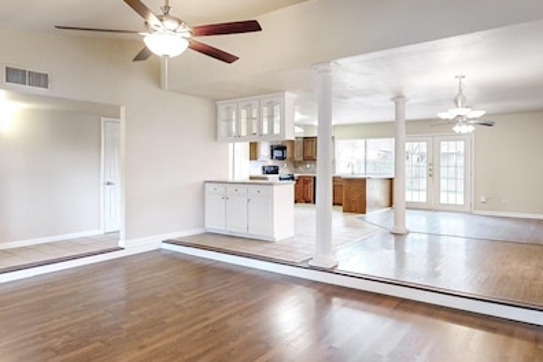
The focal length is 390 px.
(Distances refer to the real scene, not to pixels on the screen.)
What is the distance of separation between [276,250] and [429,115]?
5.94 metres

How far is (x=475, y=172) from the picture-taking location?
947cm

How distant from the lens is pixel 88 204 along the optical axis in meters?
6.62

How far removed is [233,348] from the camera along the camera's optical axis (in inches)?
117

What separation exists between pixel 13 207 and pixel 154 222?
2032mm

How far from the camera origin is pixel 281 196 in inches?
245

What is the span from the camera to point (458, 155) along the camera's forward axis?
972 cm

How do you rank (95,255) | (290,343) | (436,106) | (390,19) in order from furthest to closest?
(436,106) > (95,255) > (390,19) > (290,343)

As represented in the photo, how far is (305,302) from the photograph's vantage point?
3.97m

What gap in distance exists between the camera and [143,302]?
3959mm

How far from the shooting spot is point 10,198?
18.6ft

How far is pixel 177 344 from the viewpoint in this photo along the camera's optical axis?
3052mm

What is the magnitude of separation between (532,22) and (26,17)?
4.76 m

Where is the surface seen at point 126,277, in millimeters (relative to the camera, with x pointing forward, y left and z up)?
(4771, 1768, -1170)

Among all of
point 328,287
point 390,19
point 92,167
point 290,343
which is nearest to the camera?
point 290,343

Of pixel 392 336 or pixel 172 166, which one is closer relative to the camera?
pixel 392 336

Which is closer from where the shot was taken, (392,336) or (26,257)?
(392,336)

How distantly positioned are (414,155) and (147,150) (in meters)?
7.20

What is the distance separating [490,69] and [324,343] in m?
3.76

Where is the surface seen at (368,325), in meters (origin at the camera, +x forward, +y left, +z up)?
(3.41, -0.83, -1.24)

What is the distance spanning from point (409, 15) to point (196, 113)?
13.4 ft

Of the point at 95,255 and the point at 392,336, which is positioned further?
the point at 95,255

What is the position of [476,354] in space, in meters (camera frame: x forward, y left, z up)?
(2.91, -1.49, -1.25)
